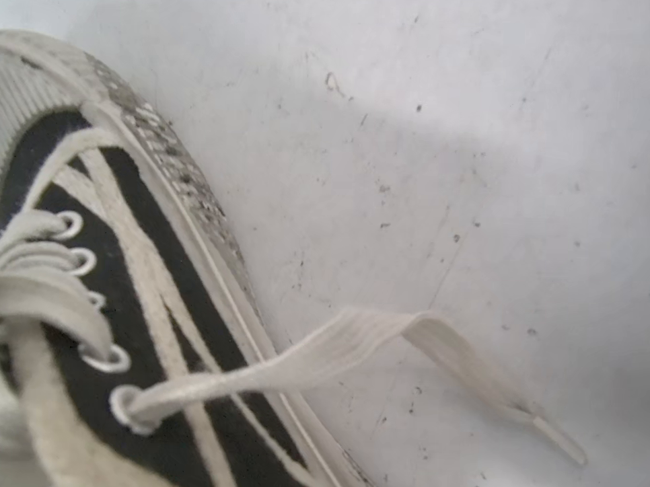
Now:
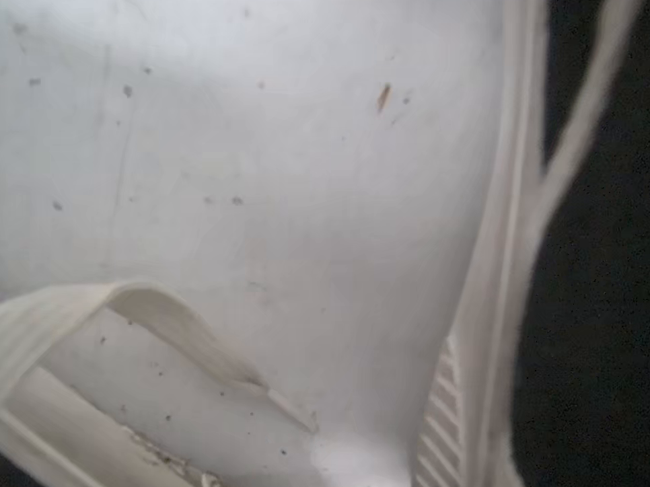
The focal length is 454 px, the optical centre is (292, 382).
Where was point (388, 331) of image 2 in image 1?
out of view
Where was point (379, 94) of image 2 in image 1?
out of view
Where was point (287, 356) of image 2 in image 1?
[548, 472]
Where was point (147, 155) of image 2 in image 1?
[461, 286]
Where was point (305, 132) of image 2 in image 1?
[613, 285]
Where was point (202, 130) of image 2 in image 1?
[514, 273]
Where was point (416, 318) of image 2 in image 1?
out of view
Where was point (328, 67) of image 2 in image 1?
[648, 234]
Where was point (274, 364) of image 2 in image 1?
[534, 475]
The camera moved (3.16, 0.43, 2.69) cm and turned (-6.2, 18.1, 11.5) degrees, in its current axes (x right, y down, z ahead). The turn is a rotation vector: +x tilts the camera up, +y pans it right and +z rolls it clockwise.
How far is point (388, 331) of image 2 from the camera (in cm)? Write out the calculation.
Same point in image 1: out of view, so can't triangulate
Depth by eye ~ 11.5 cm
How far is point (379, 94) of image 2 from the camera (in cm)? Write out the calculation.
Same point in image 1: out of view, so can't triangulate
Depth by eye ~ 9.9 cm
